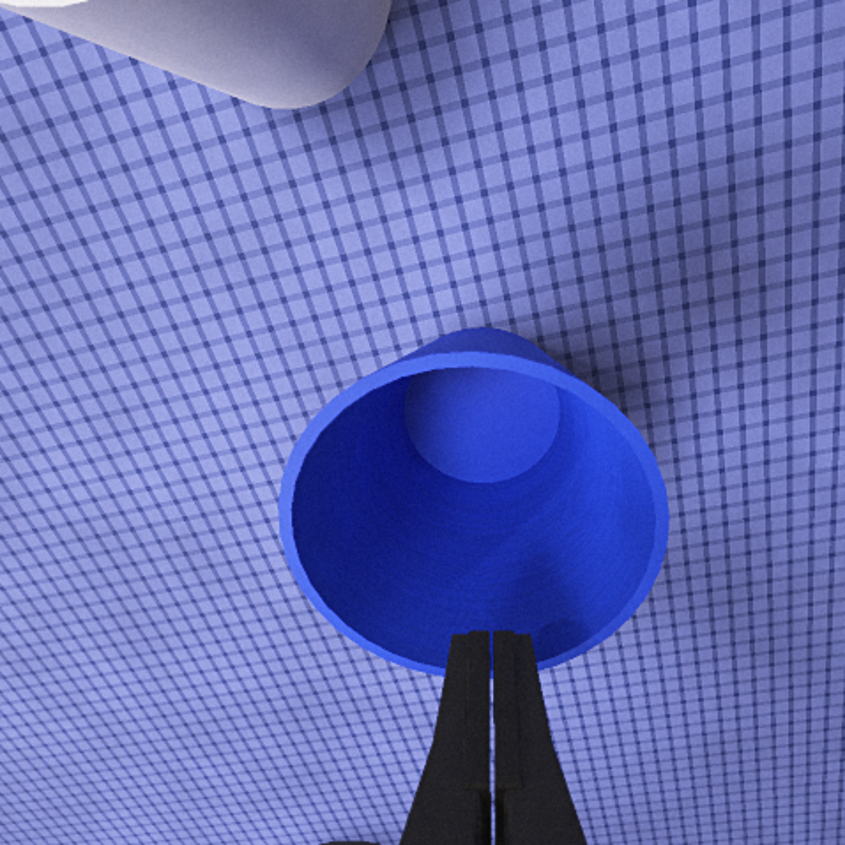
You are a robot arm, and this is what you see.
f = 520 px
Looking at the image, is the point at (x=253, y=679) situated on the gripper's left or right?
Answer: Left.
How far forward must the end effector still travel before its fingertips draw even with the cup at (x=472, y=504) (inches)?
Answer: 2.8 inches.
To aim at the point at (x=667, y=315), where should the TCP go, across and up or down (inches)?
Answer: Right by 2.4 inches, then up by 2.5 inches.
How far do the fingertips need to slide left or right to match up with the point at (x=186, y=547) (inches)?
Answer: Left by 5.1 inches.
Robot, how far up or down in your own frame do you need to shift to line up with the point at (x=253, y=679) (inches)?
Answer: Down by 4.5 inches.
